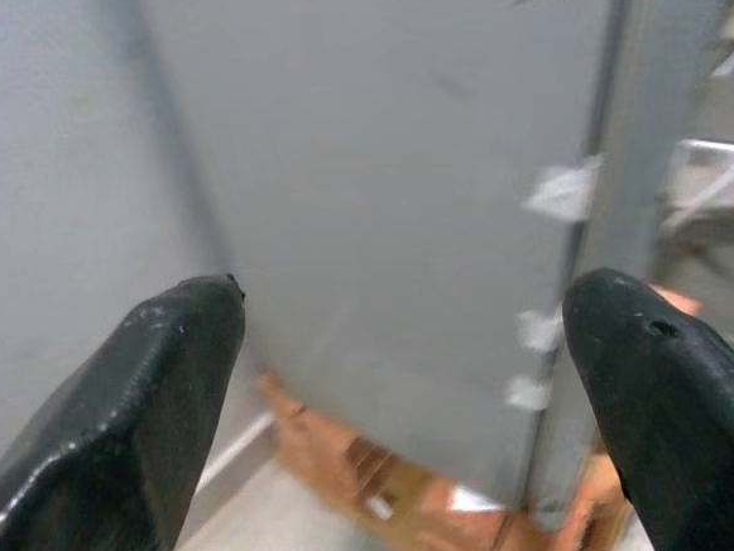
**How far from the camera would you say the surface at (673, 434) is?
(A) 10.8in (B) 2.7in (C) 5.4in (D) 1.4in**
(B)

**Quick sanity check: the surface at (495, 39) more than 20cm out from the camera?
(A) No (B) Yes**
(B)

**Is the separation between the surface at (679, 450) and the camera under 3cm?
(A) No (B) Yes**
(A)

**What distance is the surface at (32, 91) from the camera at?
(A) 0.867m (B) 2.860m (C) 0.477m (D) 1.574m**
(C)

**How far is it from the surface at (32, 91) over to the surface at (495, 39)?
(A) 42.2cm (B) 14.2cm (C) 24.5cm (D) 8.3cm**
(A)

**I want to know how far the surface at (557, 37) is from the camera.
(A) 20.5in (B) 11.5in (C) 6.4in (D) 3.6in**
(B)

